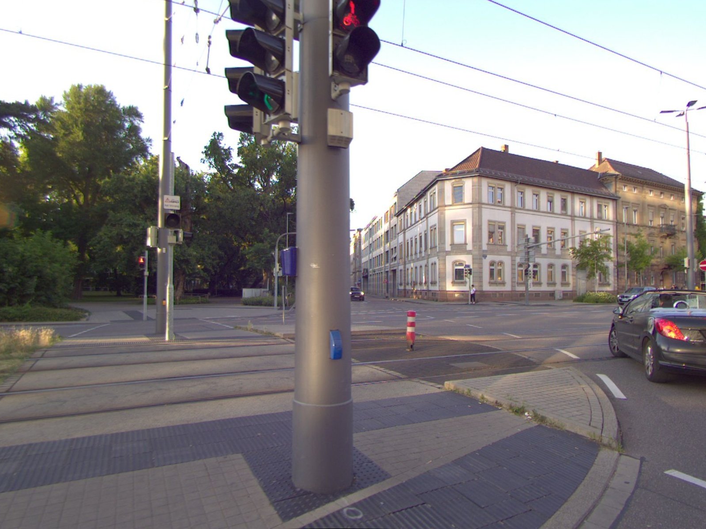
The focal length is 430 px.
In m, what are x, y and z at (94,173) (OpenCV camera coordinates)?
(-24.50, -8.35, 40.67)

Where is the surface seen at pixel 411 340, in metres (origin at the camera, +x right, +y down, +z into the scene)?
(1.24, 1.58, 9.30)

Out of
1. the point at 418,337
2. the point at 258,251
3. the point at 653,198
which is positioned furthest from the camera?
the point at 653,198

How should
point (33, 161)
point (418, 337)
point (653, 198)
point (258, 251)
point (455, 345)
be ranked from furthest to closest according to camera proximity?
1. point (653, 198)
2. point (33, 161)
3. point (258, 251)
4. point (418, 337)
5. point (455, 345)

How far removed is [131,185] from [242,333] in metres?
31.3

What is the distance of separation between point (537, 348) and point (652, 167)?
246ft

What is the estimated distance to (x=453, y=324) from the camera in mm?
14644

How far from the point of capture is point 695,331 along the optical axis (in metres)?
5.92

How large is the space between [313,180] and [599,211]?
59216mm

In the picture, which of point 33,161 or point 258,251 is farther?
point 33,161

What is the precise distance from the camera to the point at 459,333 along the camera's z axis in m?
12.1

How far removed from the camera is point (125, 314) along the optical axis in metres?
22.3

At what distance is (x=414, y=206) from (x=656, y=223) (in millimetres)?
33604

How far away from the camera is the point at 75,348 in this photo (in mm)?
8801

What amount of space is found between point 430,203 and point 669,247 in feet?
129

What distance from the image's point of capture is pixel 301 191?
2976 millimetres

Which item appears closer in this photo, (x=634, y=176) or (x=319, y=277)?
(x=319, y=277)

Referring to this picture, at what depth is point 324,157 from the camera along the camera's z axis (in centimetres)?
301

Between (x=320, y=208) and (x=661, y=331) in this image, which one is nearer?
(x=320, y=208)

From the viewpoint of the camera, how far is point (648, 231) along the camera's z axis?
5876cm

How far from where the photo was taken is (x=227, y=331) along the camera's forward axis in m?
12.2

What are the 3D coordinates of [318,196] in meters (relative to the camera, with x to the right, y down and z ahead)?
(-0.24, -0.45, 2.96)

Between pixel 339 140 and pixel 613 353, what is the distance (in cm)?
821
